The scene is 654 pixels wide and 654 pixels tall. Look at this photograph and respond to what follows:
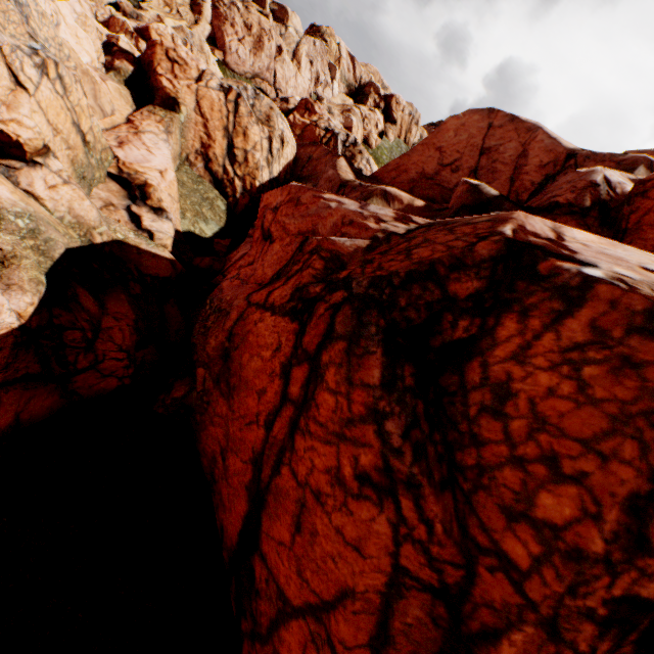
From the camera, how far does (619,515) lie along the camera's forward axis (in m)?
4.49

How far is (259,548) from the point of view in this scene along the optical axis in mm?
7836

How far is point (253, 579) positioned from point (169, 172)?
19.0 meters

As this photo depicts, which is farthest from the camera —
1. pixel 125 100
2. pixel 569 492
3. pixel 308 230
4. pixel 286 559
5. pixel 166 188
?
pixel 125 100

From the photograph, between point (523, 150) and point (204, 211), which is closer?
point (204, 211)

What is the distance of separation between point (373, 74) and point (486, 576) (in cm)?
7250

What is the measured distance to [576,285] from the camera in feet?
18.7

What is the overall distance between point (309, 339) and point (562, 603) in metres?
6.02

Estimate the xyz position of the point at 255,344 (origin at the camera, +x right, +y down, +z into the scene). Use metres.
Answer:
(-1.99, 0.50, 9.16)

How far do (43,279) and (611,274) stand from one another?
47.4ft

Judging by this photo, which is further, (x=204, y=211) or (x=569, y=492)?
(x=204, y=211)

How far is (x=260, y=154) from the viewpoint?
2497cm

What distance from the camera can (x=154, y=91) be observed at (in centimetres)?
2197

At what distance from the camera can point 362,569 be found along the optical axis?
5773 millimetres

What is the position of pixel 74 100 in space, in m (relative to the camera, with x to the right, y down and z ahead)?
(-9.90, -8.86, 12.80)

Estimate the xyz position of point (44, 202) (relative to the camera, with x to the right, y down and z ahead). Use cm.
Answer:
(-1000, -439, 1157)

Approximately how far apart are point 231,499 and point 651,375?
9589 mm

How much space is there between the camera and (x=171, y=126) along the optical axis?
830 inches

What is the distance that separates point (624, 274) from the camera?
5.95m

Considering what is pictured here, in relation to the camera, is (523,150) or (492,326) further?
(523,150)

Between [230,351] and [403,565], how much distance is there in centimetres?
706

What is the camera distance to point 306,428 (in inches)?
280

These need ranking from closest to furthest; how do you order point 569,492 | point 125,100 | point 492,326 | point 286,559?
point 569,492 < point 492,326 < point 286,559 < point 125,100
